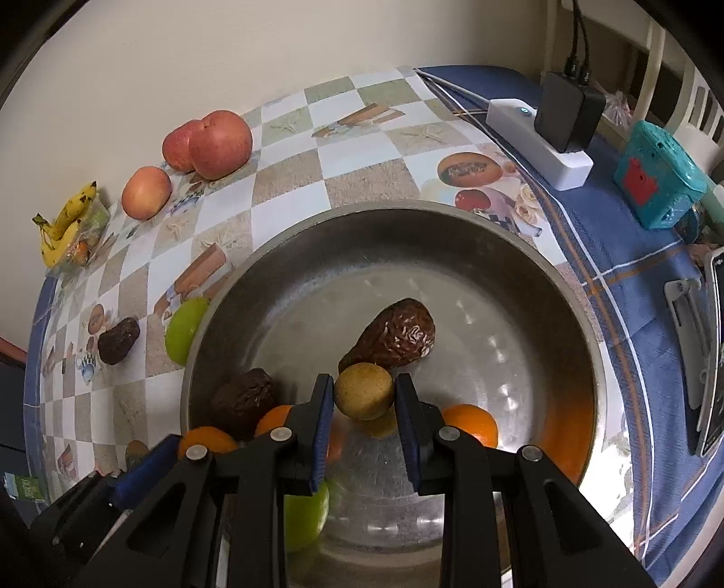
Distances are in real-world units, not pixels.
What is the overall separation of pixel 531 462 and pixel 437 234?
0.426 ft

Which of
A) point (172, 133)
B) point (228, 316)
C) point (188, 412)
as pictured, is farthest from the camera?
point (172, 133)

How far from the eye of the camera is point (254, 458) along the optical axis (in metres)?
0.065

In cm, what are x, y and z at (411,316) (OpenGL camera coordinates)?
(2.4, -0.3, -13.0)

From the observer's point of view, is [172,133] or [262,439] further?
[172,133]

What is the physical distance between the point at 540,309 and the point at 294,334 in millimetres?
147

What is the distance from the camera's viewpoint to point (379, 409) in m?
0.110

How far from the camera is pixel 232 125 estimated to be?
8.53 inches

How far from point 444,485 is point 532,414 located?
9.2 cm

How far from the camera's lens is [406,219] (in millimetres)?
156

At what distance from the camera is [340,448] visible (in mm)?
142

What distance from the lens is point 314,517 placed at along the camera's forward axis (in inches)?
4.17

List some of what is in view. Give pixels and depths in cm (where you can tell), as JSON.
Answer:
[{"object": "bowl", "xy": [452, 225], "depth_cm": 14.9}, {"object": "phone", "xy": [712, 353]}, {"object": "teal box", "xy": [655, 180]}, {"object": "green fruit", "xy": [305, 516], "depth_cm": 10.4}, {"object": "black adapter", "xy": [548, 131], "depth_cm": 15.4}, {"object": "small tan round fruit", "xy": [363, 390], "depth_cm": 10.8}]

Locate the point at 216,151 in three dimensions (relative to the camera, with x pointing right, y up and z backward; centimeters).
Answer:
(-14.7, 16.1, -22.0)

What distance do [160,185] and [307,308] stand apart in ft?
0.905

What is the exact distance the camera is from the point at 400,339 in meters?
0.128

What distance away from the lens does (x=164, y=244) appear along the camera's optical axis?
0.759ft

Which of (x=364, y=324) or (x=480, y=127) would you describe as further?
(x=480, y=127)
